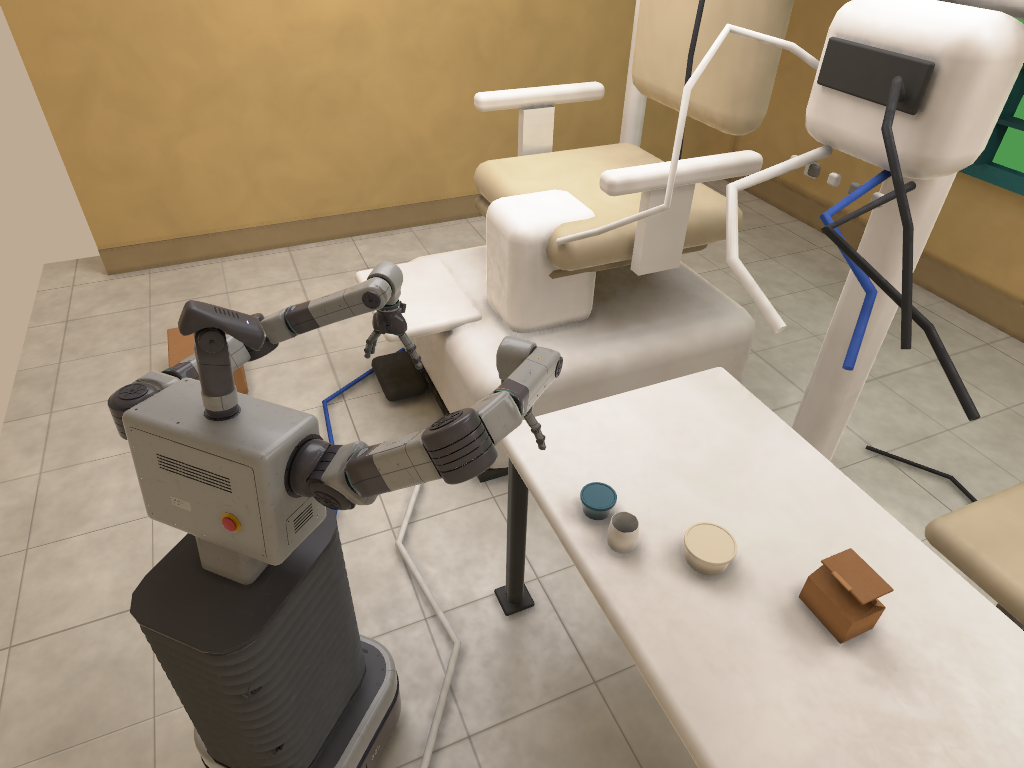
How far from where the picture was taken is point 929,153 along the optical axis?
1.904 meters

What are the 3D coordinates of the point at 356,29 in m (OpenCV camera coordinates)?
(-0.968, -2.206, 4.104)

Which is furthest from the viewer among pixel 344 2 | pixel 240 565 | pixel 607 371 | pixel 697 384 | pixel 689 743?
pixel 344 2

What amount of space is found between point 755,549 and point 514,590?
3.293ft

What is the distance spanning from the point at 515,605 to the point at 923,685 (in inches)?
53.45

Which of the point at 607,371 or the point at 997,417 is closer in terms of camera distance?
the point at 607,371

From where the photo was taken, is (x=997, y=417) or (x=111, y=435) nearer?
(x=111, y=435)

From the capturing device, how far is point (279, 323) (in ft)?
5.400

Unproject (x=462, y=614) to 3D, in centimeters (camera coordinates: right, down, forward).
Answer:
(-18.1, 84.2, 240.9)

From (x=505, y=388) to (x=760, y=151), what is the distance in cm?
519.7

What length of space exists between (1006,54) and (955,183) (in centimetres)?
278.2

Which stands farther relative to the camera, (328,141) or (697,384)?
(328,141)

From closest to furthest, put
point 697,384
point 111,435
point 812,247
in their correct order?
1. point 697,384
2. point 111,435
3. point 812,247

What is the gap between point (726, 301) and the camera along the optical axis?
10.302 feet

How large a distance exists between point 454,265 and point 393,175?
1.715 metres

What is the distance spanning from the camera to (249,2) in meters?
3.804

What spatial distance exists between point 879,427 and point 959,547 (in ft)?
4.691

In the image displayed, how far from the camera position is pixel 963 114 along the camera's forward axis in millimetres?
1833

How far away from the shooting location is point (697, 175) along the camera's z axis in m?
2.469

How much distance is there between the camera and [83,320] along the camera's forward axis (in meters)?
3.904

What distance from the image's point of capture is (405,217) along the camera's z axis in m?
4.941

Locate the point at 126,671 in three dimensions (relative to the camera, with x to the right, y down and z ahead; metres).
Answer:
(-1.295, 0.966, 2.215)

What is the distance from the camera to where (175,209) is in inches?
168.42
